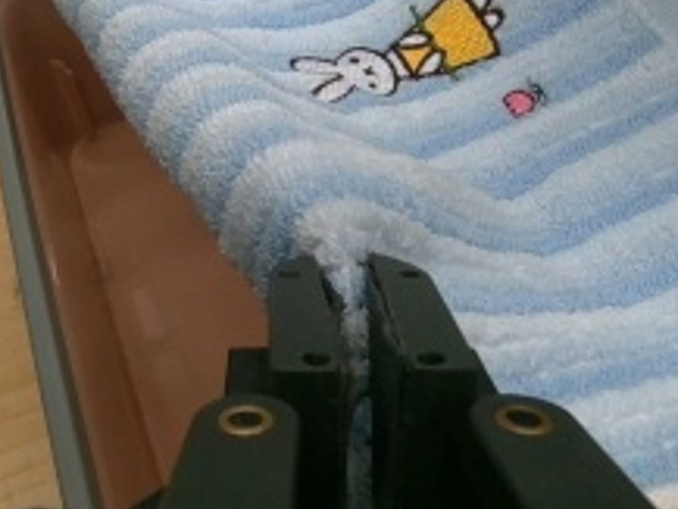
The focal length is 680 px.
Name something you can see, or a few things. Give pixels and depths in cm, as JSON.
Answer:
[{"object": "little embroidered rabbit", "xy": [345, 73], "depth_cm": 19.0}]

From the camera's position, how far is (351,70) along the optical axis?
0.191m

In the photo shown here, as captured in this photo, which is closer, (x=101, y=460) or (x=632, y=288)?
(x=101, y=460)

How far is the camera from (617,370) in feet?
0.461

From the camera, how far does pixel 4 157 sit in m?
0.158

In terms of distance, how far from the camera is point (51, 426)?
0.117 metres

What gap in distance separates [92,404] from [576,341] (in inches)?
4.00

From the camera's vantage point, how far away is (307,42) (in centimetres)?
19.4

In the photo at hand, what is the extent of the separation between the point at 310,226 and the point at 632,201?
9.3 centimetres

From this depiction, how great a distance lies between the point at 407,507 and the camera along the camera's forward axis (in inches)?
3.22

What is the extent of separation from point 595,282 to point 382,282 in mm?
82

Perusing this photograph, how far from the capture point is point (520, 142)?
0.181 metres

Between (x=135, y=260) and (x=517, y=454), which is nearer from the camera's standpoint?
(x=517, y=454)

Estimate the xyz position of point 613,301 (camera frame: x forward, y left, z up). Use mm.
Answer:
(158, -61, -11)

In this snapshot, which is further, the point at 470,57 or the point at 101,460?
the point at 470,57

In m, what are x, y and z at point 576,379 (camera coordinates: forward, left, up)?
(0.135, -0.045, -0.024)

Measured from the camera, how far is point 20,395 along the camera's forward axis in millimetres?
215
